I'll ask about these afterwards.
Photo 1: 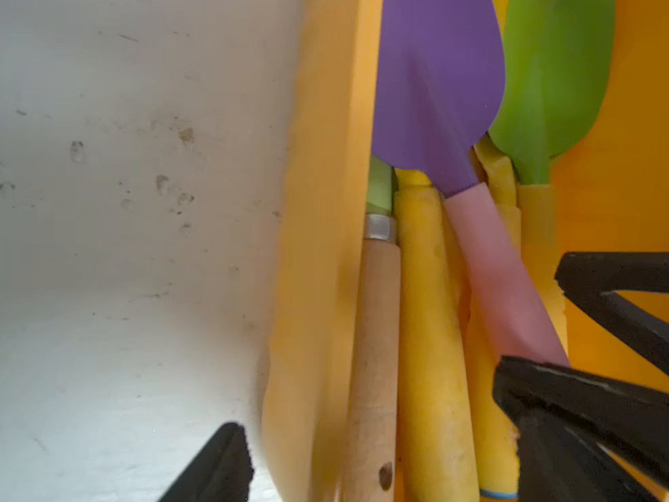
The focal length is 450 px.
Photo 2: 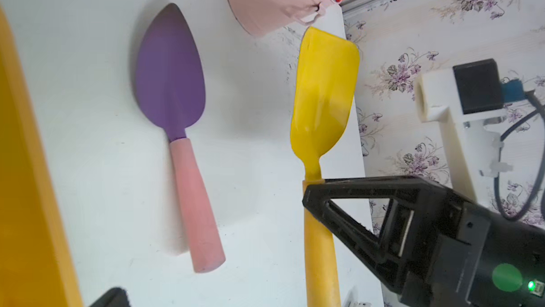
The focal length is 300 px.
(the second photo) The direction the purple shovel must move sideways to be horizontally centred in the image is right.
